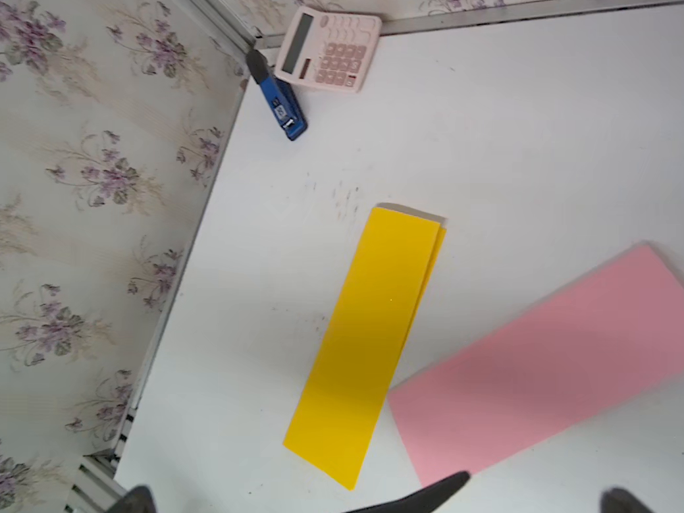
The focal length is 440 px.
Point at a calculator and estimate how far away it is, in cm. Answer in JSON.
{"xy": [328, 46], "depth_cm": 67.9}
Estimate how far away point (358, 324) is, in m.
0.542
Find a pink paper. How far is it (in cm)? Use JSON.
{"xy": [617, 332], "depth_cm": 41.2}
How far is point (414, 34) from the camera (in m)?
0.630
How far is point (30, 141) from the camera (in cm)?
60.4
